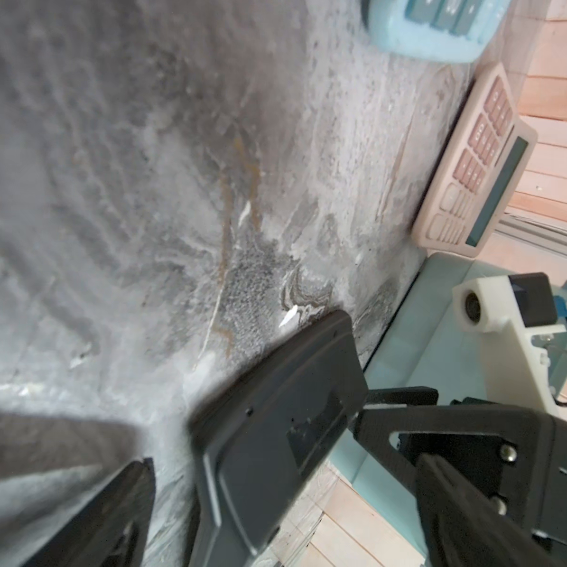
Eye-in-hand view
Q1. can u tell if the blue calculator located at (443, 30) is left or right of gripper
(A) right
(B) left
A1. (A)

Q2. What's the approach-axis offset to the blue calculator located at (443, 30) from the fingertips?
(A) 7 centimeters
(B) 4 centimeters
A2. (A)

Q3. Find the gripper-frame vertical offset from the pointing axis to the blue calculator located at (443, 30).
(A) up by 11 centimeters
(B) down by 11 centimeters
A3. (A)

